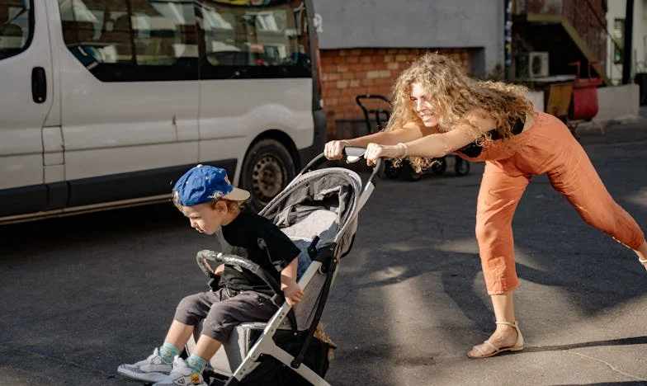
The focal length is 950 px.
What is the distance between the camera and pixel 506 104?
4586 millimetres

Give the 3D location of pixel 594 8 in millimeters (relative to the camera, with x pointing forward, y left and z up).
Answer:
(23203, -6613, 4499)

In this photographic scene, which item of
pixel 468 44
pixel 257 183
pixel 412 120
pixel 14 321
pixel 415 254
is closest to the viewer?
pixel 412 120

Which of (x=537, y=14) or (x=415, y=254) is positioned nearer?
(x=415, y=254)

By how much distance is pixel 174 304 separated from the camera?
6.13 metres

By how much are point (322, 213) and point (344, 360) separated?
0.85 m

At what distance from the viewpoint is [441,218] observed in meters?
9.07

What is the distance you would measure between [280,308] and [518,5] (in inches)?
710

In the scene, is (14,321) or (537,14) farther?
(537,14)

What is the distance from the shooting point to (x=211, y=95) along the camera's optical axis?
891 cm

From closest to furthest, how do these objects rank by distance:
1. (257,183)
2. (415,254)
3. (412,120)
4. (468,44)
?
(412,120)
(415,254)
(257,183)
(468,44)

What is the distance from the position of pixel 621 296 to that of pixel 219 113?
4374 mm

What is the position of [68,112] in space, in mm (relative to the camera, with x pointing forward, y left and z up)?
(7801, 2088, 660)

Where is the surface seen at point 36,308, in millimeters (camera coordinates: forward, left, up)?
(6145, 1853, -749)

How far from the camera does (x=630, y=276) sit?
6.52 metres

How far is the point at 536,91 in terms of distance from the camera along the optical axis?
1828 centimetres

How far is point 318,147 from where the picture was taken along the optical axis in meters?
9.97

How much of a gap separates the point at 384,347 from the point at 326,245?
1211 millimetres

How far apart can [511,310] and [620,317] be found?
0.91 metres

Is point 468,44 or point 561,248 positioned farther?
point 468,44

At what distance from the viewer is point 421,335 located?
17.6 feet

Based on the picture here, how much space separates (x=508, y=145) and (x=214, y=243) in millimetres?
3954

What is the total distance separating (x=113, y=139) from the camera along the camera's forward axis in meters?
8.16
